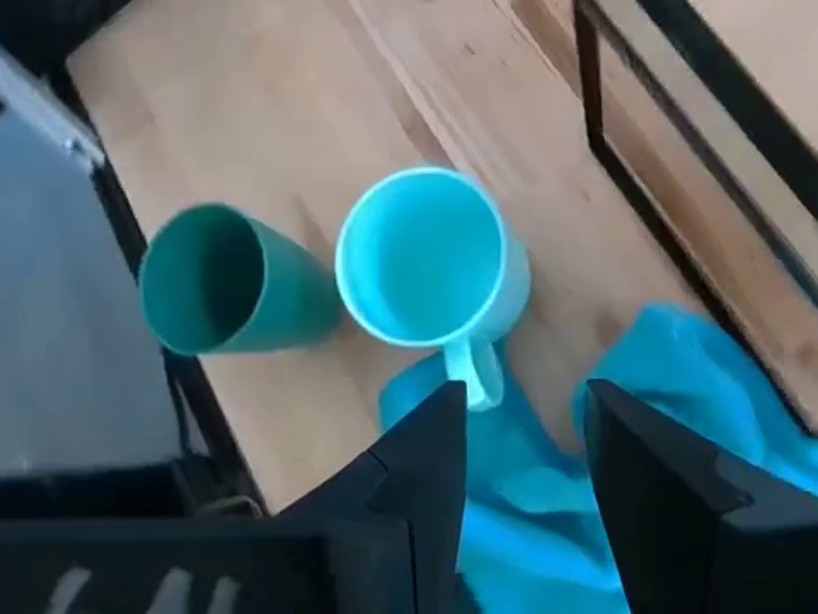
Seen from the wrist camera, if a straight sideways move brings the gripper against the light turquoise mug at (430, 261), which side of the light turquoise mug at (430, 261), right or left, stays untouched? left
Starting above the green cup at (237, 289), does the gripper need to move right in the image to reach the light turquoise mug at (430, 261)? yes
